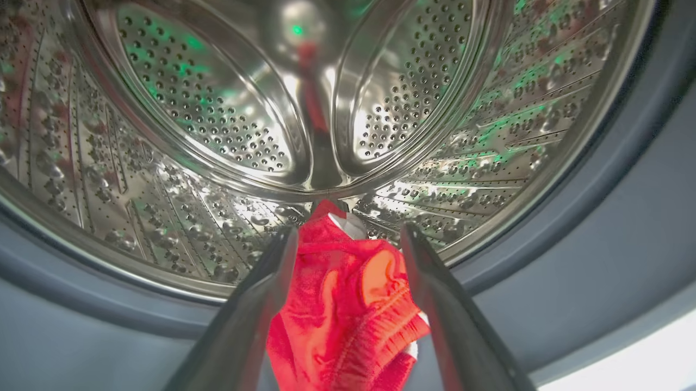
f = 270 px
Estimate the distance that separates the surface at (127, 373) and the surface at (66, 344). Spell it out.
three centimetres
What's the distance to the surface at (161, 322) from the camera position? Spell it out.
seventeen centimetres
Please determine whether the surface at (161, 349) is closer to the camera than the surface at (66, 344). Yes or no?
no
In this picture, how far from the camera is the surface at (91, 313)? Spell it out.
fifteen centimetres
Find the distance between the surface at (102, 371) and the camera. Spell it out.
thirteen centimetres
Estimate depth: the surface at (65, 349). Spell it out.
thirteen centimetres
